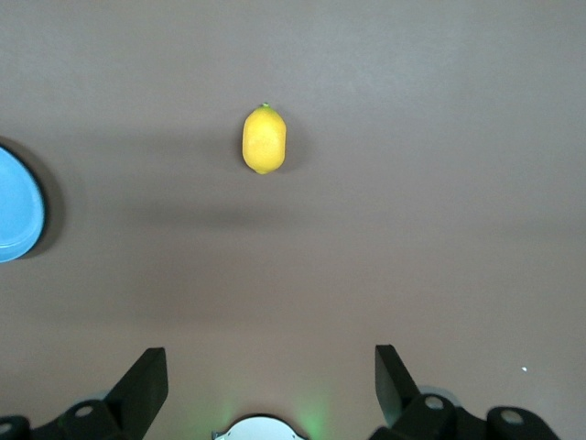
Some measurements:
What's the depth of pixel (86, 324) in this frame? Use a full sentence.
The distance from the camera to pixel (86, 324) is 623 millimeters.

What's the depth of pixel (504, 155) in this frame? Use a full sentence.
The distance from the camera to pixel (504, 155) is 515 millimeters.

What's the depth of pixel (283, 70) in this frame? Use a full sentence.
The distance from the camera to pixel (283, 70) is 479 millimeters.

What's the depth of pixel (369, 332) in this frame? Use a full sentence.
The distance from the camera to pixel (369, 332) is 622 millimeters.

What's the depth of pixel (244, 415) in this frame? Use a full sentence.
The distance from the camera to pixel (244, 415) is 691 millimeters.

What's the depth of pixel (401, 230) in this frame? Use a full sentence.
The distance from the camera to pixel (401, 230) is 556 millimeters.

